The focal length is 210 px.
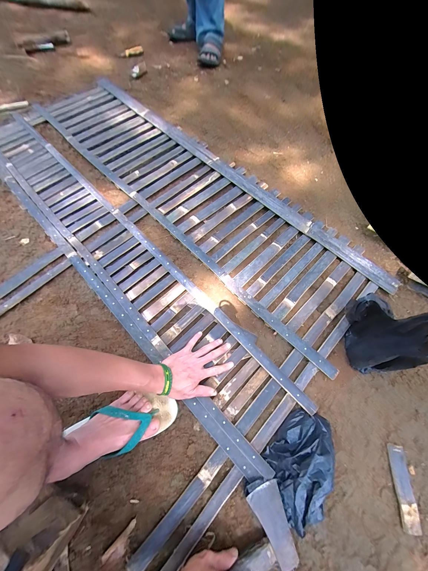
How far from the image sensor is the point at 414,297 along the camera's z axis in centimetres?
60.6

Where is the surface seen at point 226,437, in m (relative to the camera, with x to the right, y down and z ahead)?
(0.026, 0.329, 0.451)

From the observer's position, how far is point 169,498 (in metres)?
0.428

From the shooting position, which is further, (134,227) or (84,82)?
(84,82)

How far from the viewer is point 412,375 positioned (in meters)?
0.520

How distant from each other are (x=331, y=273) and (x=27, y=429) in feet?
2.243

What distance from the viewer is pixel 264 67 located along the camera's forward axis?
1.139m

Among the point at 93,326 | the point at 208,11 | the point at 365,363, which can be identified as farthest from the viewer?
the point at 208,11

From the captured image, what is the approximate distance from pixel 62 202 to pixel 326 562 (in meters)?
1.143

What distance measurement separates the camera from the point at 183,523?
41.1 centimetres

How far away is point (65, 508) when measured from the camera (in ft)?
1.252

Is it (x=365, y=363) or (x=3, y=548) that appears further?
(x=365, y=363)

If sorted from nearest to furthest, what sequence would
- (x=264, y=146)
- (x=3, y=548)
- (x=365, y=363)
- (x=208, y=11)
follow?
(x=3, y=548) → (x=365, y=363) → (x=264, y=146) → (x=208, y=11)

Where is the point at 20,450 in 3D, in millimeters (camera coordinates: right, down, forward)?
(-125, 107, 134)

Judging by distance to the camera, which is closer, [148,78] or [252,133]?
[252,133]

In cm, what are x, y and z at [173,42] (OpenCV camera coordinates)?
(-23.3, -138.2, 118.6)

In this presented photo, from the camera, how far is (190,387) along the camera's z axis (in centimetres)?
45.7

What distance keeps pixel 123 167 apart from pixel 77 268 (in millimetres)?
437

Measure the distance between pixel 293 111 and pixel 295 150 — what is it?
286mm

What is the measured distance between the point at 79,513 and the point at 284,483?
1.293 ft

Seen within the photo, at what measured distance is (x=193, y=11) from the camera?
106.8cm

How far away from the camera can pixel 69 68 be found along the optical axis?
3.798 feet

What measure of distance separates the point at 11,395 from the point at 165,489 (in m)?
0.456
